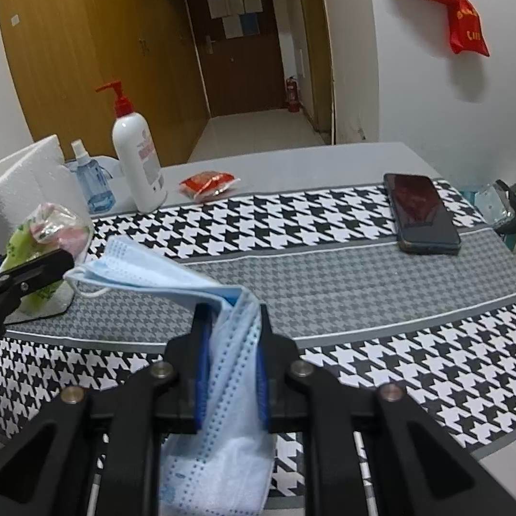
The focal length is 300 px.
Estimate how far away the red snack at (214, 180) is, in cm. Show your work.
Actual span ≈ 7.7 cm
Edge pixels: (185, 193), (232, 174)
Apparent span = sqrt((232 - 185)^2 + (193 - 174)^2) = 51 px
Distance from the camera = focal length * actual span / apparent span = 300 * 7.7 / 51 = 45.3 cm
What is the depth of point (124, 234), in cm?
40.1
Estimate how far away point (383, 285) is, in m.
0.25
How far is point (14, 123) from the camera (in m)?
1.24
